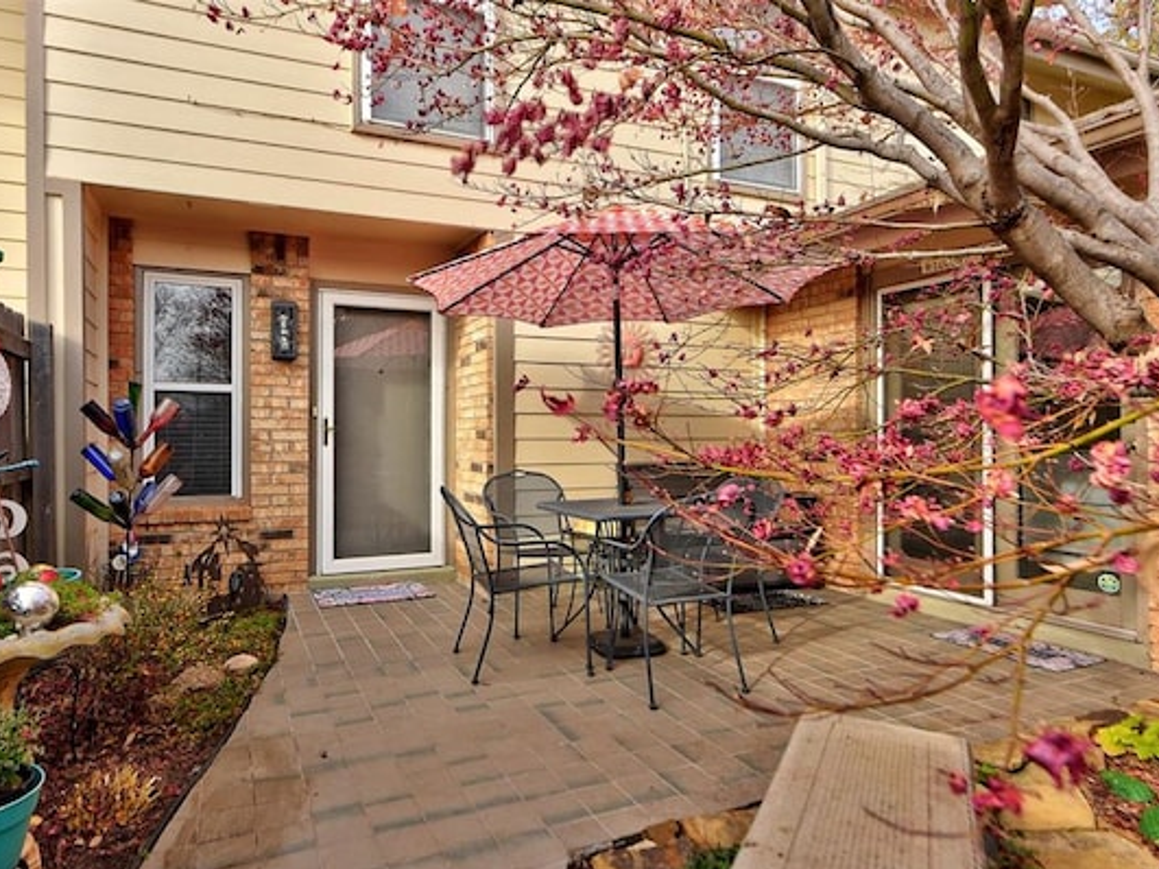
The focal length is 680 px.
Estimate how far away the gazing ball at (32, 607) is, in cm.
207.4
